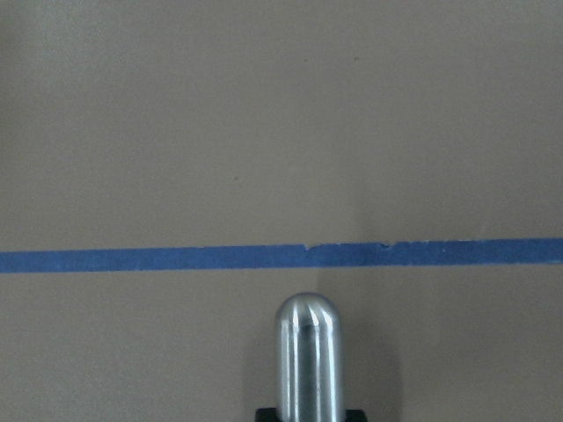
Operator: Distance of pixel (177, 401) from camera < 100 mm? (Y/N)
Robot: N
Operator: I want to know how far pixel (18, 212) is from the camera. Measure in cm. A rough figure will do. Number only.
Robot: 19
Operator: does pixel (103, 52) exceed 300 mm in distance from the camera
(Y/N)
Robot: N
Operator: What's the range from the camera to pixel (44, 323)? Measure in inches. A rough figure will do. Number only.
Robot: 7
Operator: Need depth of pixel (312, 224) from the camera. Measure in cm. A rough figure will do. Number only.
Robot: 17
